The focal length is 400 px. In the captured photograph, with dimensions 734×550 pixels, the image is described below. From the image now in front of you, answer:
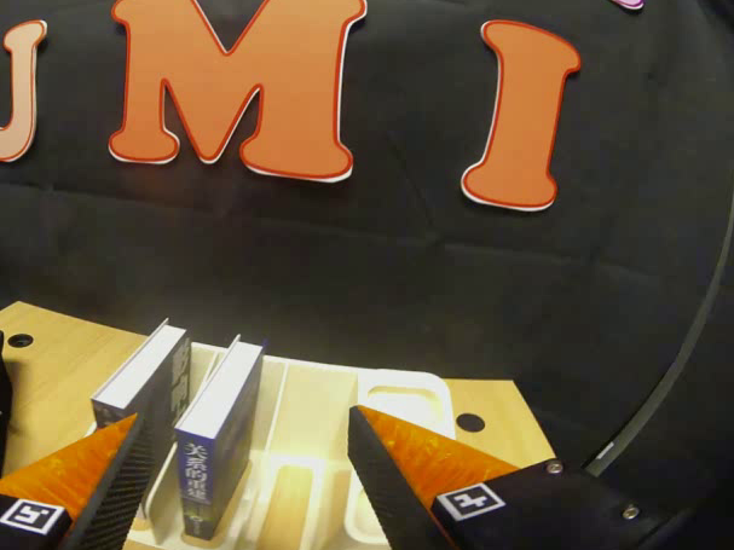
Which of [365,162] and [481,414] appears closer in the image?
[365,162]

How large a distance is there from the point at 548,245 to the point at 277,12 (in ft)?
1.774

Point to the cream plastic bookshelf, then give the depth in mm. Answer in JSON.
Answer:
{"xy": [304, 514], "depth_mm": 378}

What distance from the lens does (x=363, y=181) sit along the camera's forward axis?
0.512 metres

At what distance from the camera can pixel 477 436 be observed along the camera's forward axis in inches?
23.18

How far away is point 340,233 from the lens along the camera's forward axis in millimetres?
552

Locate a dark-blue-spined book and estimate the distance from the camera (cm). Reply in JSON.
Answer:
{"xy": [219, 444], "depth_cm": 23.9}

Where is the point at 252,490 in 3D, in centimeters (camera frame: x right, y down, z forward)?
(-11.4, 30.5, 39.7)

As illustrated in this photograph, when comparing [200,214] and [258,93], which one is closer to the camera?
[258,93]

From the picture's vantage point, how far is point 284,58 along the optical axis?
41.7cm

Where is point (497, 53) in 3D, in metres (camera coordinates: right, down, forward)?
(0.208, -0.319, 0.427)

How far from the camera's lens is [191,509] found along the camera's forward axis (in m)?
0.269

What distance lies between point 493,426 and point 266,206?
56.9 cm

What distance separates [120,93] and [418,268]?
540 millimetres

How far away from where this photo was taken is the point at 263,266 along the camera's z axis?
0.580m

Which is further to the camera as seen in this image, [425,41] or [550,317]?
[550,317]

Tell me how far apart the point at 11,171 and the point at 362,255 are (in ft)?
2.164

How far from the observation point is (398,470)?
0.353ft

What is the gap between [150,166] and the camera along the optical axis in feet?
1.590
